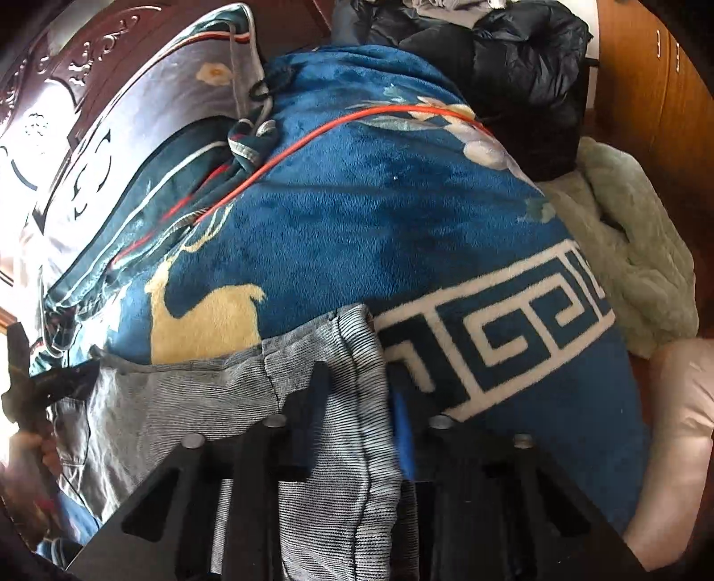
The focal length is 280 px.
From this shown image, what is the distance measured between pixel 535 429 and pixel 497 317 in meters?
0.059

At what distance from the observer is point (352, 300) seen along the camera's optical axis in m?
0.143

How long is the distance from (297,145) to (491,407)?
0.236 metres

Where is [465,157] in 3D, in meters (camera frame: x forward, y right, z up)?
(0.167, 0.080, 0.101)

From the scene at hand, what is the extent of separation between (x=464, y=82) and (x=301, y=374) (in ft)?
1.408

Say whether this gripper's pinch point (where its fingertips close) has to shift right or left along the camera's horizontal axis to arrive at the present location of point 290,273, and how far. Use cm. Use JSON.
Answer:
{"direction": "left", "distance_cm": 4.1}

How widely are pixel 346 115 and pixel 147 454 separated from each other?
318 mm

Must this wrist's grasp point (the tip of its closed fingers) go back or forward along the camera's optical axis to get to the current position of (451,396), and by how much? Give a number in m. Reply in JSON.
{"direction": "back", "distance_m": 0.020}

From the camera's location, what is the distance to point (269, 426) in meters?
0.075

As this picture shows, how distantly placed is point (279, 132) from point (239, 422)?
25.7 centimetres

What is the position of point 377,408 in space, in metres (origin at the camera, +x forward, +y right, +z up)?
(0.102, 0.009, -0.044)

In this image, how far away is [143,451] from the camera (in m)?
0.131

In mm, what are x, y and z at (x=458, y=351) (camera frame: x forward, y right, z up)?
(117, 47, -24)

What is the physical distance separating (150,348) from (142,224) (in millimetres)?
172

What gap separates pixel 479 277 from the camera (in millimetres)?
130

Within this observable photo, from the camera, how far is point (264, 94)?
0.262 m

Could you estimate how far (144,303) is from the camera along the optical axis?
0.234m

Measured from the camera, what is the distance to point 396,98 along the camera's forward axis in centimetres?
21.6

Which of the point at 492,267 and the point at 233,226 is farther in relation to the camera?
the point at 233,226

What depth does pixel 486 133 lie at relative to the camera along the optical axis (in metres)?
0.191

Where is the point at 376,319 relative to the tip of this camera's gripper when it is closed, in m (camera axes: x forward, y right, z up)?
(0.003, 0.009, 0.026)

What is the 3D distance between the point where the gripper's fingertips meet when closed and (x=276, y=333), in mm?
56

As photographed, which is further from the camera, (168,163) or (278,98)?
(278,98)

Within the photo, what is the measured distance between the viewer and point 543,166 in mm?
461

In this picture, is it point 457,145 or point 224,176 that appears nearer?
point 457,145

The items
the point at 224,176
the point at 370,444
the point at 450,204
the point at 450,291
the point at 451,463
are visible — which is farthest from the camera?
the point at 224,176

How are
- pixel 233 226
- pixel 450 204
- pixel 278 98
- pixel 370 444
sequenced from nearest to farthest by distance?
pixel 370 444 < pixel 450 204 < pixel 233 226 < pixel 278 98
